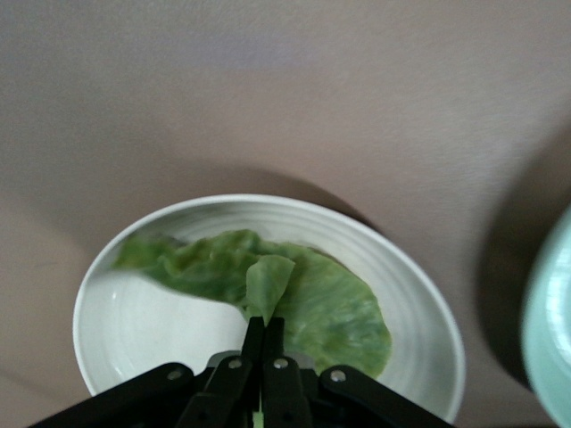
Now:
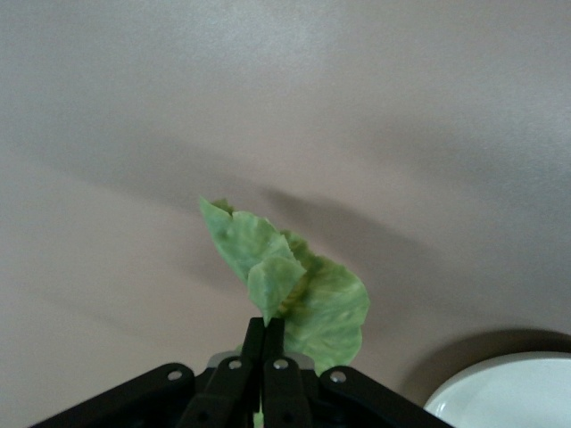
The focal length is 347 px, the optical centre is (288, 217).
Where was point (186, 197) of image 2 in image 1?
out of view
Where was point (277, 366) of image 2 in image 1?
on the gripper
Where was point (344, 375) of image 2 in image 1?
on the gripper
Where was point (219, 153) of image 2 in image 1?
out of view
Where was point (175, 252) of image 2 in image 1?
out of view
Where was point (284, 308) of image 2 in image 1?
moved
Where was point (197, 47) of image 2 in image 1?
out of view
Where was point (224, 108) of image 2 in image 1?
out of view
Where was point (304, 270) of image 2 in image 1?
moved
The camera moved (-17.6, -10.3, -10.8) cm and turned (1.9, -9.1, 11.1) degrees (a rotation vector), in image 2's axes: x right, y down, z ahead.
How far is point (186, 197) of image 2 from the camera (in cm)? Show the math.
In image 1: out of view, so can't triangulate
Depth ≈ 28.5 cm
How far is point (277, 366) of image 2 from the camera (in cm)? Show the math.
In image 1: it moves with the camera, so can't triangulate
Depth ≈ 11.7 cm
